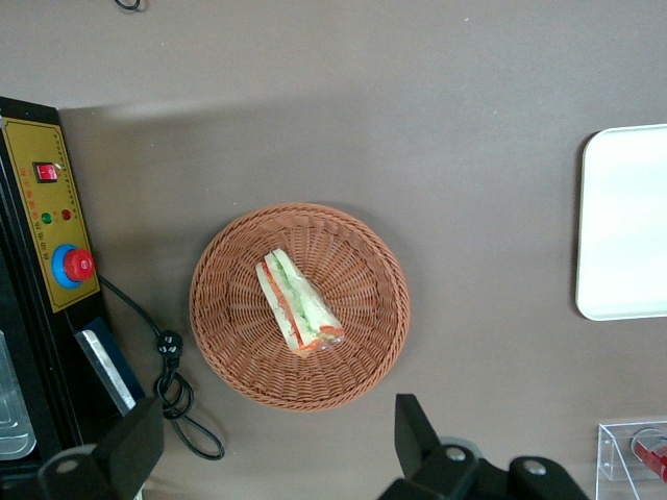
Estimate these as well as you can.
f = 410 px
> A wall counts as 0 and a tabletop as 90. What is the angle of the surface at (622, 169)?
Approximately 90 deg
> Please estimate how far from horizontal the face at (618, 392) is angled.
Approximately 0 deg
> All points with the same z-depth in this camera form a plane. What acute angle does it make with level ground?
Approximately 11 deg
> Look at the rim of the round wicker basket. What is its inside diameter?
Approximately 10.8 inches
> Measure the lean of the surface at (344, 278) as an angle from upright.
Approximately 88 deg
